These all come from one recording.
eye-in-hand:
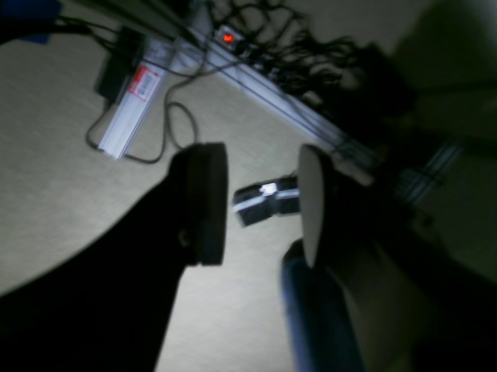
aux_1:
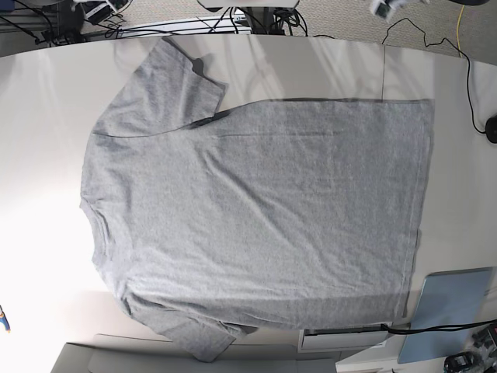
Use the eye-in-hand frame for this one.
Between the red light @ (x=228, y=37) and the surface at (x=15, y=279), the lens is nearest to the red light @ (x=228, y=37).
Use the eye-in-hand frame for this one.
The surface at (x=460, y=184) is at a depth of 75 centimetres.
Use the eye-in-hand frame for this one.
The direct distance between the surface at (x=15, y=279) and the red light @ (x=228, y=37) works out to 113 centimetres.
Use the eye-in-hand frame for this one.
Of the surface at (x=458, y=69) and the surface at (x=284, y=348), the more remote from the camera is the surface at (x=284, y=348).
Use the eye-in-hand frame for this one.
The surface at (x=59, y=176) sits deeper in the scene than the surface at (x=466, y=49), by 25 centimetres.
